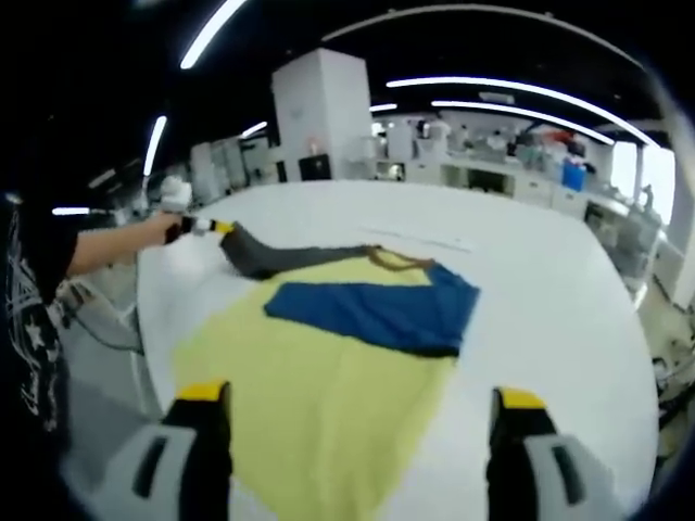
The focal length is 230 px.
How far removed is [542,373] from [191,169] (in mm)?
6227

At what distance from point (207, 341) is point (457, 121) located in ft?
22.66

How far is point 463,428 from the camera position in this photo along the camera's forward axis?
0.541 ft

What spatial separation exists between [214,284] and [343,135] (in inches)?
112.96

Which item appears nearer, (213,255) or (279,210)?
(213,255)

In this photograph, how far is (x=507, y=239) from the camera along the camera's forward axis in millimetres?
465

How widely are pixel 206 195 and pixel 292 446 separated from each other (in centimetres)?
599.3

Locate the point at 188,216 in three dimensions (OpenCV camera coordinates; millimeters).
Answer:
(-345, -132, 365)

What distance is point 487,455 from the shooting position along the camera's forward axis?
0.13 metres

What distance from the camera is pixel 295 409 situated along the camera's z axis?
0.666 feet

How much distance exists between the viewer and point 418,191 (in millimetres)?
885

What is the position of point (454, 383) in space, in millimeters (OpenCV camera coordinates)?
(104, 109, 208)

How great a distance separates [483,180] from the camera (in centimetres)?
265.1

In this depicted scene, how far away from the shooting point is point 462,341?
0.24 meters

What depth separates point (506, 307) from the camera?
0.29m

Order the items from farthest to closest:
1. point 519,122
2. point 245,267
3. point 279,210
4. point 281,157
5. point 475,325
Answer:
1. point 519,122
2. point 281,157
3. point 279,210
4. point 245,267
5. point 475,325

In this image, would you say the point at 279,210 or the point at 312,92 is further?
the point at 312,92
